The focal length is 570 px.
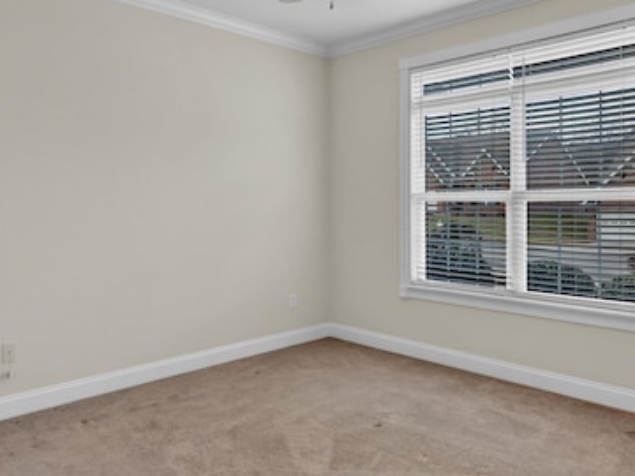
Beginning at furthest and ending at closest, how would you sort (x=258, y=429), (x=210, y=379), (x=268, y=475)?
(x=210, y=379)
(x=258, y=429)
(x=268, y=475)

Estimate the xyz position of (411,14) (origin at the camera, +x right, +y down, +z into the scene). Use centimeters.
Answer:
(72, -169, 414)

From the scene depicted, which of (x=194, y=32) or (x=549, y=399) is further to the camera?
(x=194, y=32)

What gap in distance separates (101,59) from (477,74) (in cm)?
260

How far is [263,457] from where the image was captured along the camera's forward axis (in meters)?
2.89

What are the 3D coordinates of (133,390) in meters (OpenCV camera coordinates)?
(-1.20, 1.00, 3.97)

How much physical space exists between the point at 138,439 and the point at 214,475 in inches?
25.0

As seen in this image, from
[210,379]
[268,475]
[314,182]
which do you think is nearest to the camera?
[268,475]

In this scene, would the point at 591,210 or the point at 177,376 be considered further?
the point at 177,376

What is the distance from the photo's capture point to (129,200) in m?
4.01

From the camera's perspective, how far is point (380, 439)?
3027 millimetres

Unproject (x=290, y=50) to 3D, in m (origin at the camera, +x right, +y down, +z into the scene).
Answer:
(-0.22, -1.63, 4.87)

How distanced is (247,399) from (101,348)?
1.04m

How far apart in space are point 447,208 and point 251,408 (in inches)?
81.1

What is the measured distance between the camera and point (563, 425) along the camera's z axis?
10.1ft

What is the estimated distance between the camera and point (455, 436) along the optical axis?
3.02 meters

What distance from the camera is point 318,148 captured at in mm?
5128

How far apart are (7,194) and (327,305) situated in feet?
8.99

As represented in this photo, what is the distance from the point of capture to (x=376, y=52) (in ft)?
15.5

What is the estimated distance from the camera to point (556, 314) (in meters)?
3.58

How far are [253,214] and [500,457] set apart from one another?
8.91 ft

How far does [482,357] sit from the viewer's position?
13.2 feet
